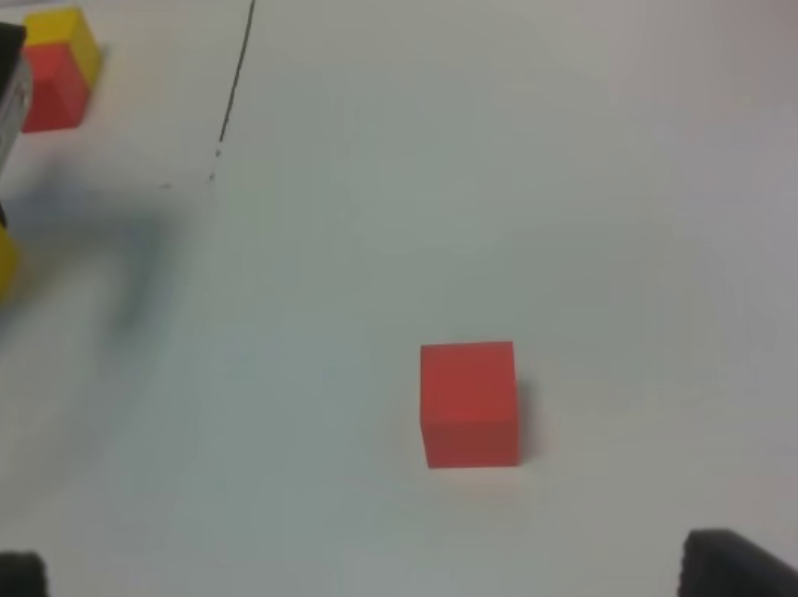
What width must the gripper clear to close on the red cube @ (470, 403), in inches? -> 1.6 inches
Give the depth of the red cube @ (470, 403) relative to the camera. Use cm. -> 37.3 centimetres
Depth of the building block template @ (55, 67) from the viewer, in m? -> 0.564 metres
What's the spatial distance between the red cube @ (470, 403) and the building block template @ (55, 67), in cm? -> 35.6 centimetres
